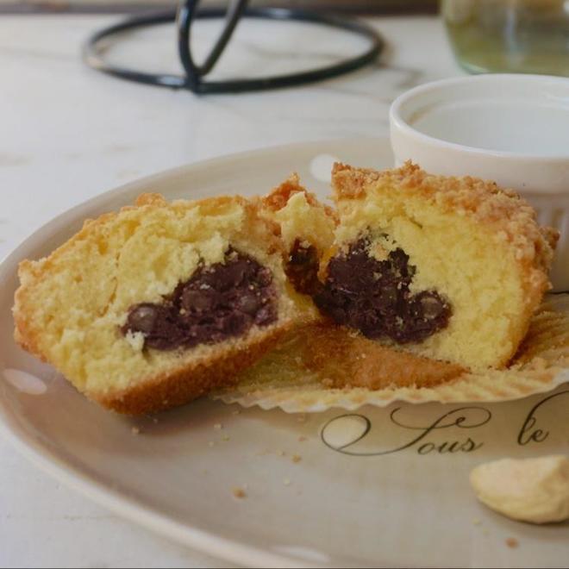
Need the red bean paste filling at pixel (208, 306)'s length. Use m. Digits only.
0.036
The muffin at pixel (159, 300) is how far from the camera in m? Digits only.
0.285
Please check if the muffin at pixel (159, 300)'s width goes beyond 0.04 meters. (yes/no)
yes
Please report the distance between the lens and the red bean paste filling at pixel (208, 306). Use m. Digits only.
0.286
dist the red bean paste filling at pixel (208, 306) to the muffin at pixel (159, 300) in m? Digits only.
0.011
